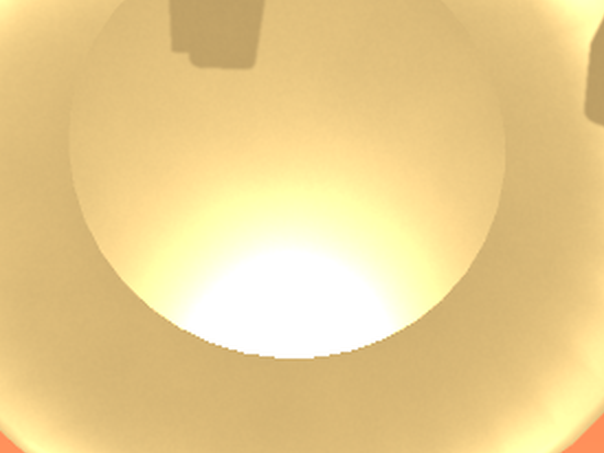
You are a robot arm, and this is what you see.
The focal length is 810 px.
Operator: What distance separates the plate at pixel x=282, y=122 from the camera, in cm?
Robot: 14.5 cm
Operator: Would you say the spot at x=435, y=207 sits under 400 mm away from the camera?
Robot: Yes
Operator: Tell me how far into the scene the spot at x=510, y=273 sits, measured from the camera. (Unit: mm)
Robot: 148 mm
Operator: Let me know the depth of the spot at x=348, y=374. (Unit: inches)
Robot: 6.3 in
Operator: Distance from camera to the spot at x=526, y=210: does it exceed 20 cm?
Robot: No
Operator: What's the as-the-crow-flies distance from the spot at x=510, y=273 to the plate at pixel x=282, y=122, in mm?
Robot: 50 mm
